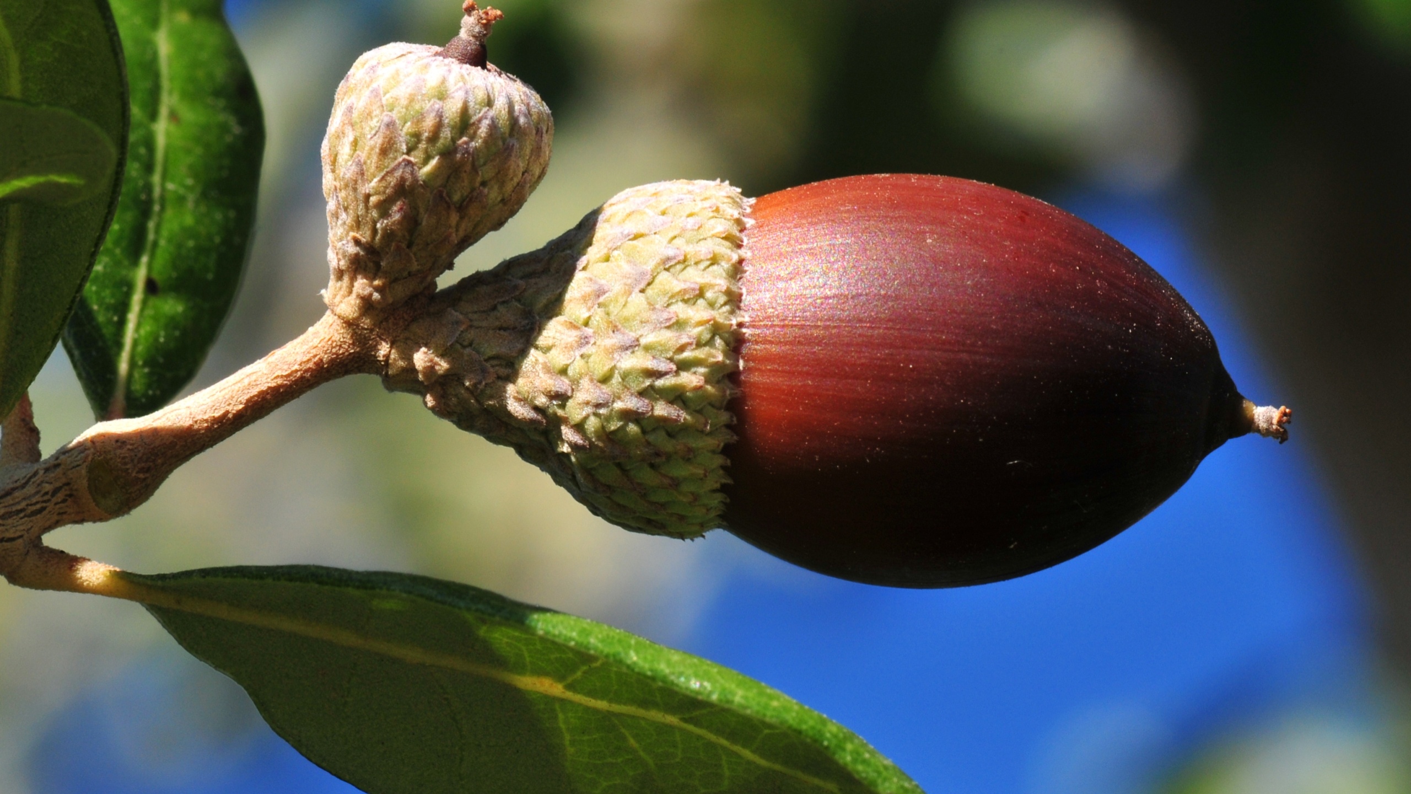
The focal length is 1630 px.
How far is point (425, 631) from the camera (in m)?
0.050
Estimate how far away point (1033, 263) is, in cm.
5.4
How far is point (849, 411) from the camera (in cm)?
5.3
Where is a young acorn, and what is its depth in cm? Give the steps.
Position in the image: (843, 373)
Edge pixels: (391, 345), (1287, 416)
Size in the image = √((1287 - 391)² + (416 - 345)²) = 899 px
Real size ≈ 3.0 cm
Depth = focal length × real size / size in the image = 1630 × 3.0 / 899 = 5.4 cm
